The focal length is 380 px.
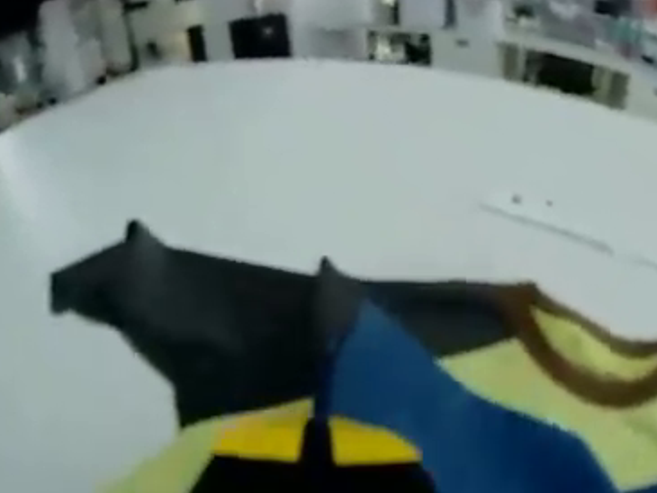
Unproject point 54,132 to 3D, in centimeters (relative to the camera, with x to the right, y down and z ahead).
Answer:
(-70.4, -29.7, 75.8)

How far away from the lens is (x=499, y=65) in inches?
73.41

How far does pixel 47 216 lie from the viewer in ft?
1.247

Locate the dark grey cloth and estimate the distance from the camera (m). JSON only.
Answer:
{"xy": [222, 317], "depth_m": 0.227}

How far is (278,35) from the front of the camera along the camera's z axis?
7.370ft

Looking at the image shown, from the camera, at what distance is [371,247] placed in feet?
0.965

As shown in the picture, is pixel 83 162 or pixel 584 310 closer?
pixel 584 310

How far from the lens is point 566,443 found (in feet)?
0.425

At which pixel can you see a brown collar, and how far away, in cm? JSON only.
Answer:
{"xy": [600, 362], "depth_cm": 17.7}

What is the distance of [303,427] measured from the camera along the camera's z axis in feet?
0.338

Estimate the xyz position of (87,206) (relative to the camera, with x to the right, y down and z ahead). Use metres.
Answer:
(-0.293, -0.049, 0.391)

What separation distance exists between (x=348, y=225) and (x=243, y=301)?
0.118 metres

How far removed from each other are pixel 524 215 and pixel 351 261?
0.172 m

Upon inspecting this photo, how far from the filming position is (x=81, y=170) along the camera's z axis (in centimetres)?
49.2

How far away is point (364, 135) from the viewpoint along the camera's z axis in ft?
1.597

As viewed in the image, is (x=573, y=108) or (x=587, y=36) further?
(x=587, y=36)

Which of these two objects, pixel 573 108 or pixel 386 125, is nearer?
pixel 386 125

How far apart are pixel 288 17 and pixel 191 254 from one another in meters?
2.494

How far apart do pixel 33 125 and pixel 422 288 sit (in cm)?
133.7
